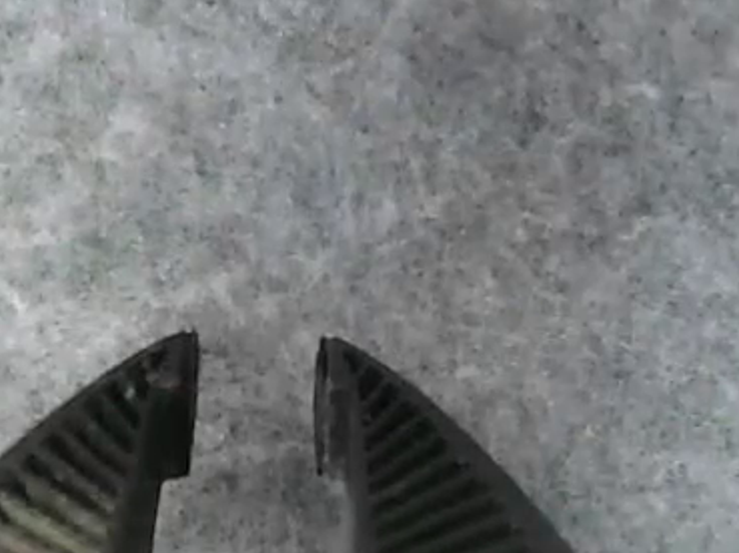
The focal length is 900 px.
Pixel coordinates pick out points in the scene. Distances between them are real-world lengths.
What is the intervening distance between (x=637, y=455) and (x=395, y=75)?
0.072 metres

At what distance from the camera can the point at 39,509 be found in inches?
3.70

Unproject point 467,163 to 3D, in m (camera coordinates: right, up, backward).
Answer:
(0.016, 0.018, -0.144)

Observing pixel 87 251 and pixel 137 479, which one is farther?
pixel 87 251

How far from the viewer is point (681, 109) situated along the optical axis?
152mm

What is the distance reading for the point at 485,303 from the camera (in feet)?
0.476

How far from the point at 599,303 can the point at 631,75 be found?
0.124 feet

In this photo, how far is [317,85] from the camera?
0.139 metres

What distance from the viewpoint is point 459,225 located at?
144 mm

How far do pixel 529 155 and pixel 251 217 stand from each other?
0.046 m

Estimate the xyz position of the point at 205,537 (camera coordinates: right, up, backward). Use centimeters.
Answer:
(-2.5, -3.9, -13.6)

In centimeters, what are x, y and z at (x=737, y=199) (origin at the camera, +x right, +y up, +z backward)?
(6.0, 1.3, -15.4)

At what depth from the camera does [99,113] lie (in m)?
0.133

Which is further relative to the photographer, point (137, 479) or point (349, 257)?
point (349, 257)

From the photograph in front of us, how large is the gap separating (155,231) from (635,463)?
0.084m

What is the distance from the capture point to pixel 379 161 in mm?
141

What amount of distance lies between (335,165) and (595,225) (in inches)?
1.72

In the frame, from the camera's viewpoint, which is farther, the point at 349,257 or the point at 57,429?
the point at 349,257

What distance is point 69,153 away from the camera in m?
0.132

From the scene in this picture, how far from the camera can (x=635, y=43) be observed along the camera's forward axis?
15.0cm
